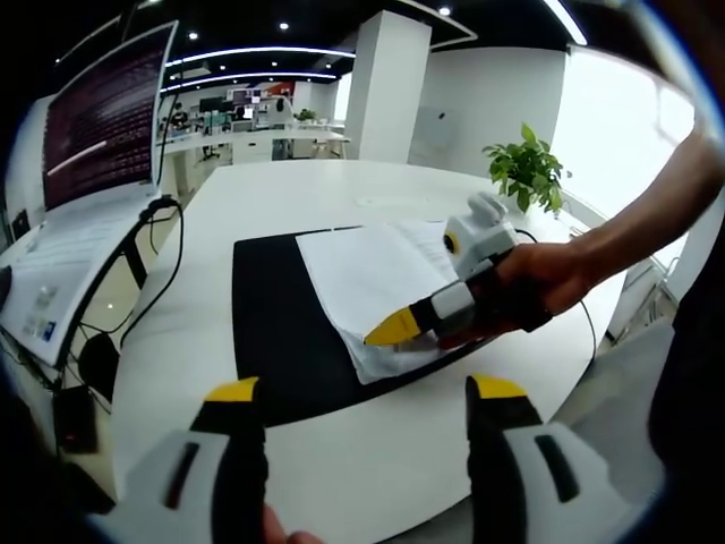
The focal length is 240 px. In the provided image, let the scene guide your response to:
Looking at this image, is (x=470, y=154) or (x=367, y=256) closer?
(x=367, y=256)

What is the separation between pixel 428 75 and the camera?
2.690 meters

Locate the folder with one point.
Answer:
[267, 330]

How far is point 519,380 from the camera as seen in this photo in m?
0.224

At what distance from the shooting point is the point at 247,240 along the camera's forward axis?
385mm

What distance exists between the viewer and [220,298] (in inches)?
10.58

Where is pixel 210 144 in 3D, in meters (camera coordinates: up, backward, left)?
(1.237, -1.698, 1.500)

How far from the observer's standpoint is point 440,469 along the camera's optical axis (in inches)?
5.73

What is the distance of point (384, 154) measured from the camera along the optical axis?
2.815 metres

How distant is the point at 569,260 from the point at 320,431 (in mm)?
269

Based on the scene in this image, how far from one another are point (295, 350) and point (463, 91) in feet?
11.636

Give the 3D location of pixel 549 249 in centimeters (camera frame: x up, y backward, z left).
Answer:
(2.1, -17.4, -17.2)

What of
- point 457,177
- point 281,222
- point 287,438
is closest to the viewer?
point 287,438

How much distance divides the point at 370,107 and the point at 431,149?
121.5 cm

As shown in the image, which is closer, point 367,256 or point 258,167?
point 367,256

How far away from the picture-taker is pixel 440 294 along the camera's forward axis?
20.1 centimetres

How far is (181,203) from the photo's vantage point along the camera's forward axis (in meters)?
2.175

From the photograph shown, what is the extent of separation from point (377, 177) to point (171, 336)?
0.824 meters
